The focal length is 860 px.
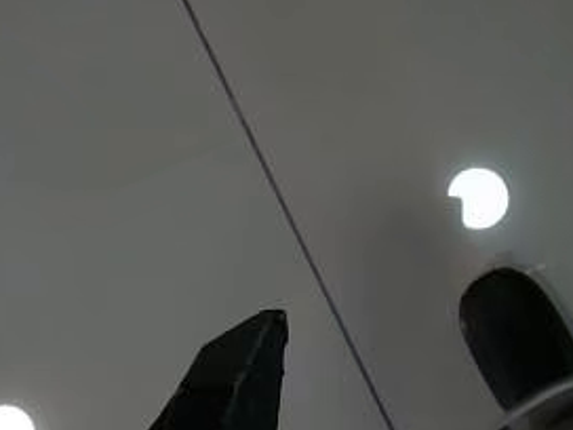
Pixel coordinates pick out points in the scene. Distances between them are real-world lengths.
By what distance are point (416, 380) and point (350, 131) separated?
18.6 cm

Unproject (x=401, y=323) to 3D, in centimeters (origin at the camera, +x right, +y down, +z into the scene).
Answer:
(8.3, 7.8, 61.3)

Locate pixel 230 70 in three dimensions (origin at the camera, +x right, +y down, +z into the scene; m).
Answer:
(-0.041, -0.107, 0.641)

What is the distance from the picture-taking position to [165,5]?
2.153ft

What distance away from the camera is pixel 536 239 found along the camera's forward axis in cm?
59.4

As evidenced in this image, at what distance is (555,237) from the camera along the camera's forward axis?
1.941 ft

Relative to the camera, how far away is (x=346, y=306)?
0.620m

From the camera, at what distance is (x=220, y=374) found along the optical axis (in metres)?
0.091

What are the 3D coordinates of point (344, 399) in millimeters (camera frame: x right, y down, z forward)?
(42, 134, 620)

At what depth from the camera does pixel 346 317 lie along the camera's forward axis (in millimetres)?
620

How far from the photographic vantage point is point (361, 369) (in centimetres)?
61.6

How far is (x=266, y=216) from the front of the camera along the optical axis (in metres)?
0.633

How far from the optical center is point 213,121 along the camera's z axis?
64.4cm
